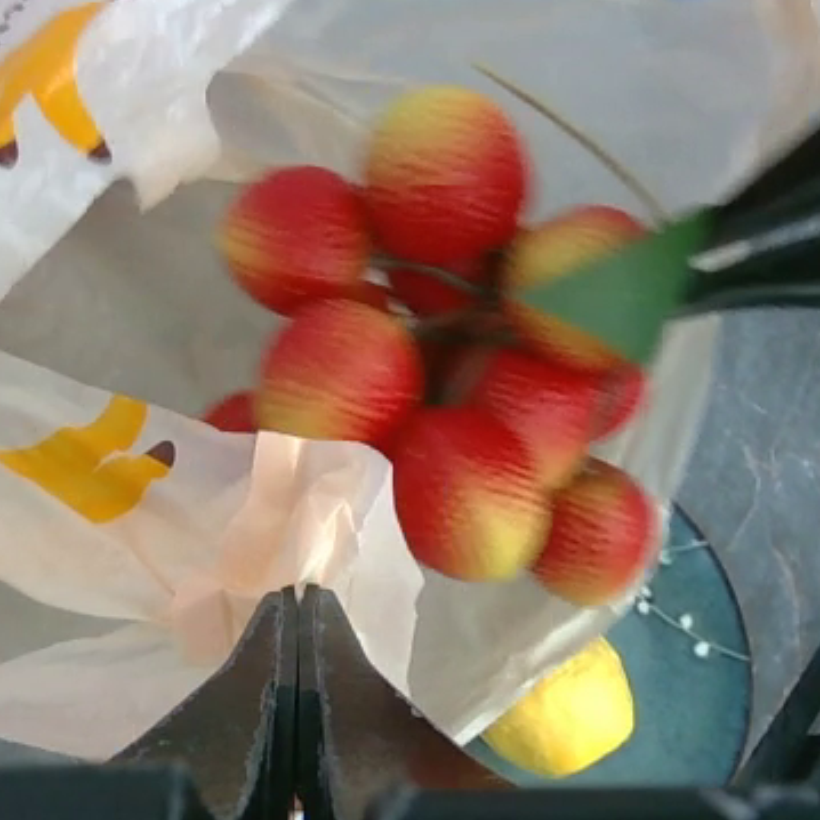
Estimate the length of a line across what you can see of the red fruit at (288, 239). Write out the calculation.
Actual span ≈ 3.3 cm
Opposite edges: (226, 261), (364, 213)
Span in pixels = √((364 - 226)² + (261 - 213)²) = 146 px
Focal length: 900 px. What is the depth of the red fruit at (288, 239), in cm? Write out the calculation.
Depth = focal length · actual span / span in pixels = 900 · 3.3 / 146 = 20.3 cm
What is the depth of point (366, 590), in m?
0.155
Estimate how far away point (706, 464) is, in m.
0.555
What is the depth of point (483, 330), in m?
0.206
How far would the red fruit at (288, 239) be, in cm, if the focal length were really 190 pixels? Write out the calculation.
Depth = focal length · actual span / span in pixels = 190 · 3.3 / 146 = 4.3 cm
